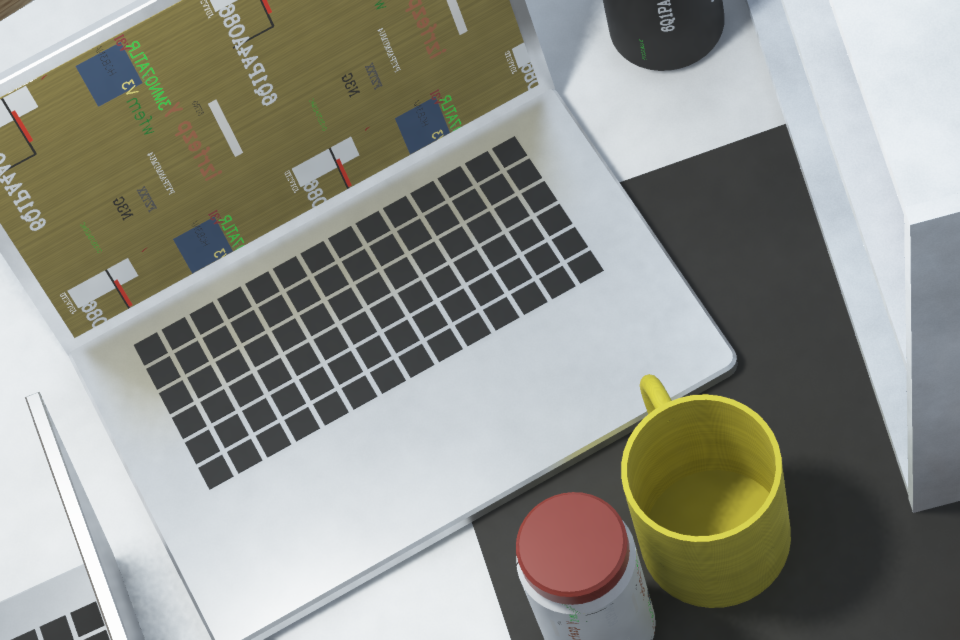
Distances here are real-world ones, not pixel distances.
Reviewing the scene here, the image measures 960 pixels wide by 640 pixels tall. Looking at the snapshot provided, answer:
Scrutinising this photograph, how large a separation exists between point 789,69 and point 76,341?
0.461 metres

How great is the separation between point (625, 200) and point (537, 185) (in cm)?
5.5

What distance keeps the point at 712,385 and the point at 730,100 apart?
7.70 inches

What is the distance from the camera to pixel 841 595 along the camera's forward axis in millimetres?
1289

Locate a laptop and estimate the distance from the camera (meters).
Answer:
(332,278), 1.419 meters

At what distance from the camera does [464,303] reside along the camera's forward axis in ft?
4.582

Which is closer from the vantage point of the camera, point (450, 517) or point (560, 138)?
point (450, 517)

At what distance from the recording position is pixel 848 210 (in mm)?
1387

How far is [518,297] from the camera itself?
1.392m

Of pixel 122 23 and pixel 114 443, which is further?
pixel 114 443

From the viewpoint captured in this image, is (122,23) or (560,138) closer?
(122,23)

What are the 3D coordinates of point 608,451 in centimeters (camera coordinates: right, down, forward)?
(7.3, 7.5, 135.1)

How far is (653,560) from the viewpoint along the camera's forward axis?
4.181ft

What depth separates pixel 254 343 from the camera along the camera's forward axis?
4.618ft

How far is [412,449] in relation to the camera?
4.459 feet

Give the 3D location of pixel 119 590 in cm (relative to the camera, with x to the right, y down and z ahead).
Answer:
(-18.9, 14.2, 124.3)

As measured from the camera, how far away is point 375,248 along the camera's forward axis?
1424 mm

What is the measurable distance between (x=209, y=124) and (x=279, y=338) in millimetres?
137
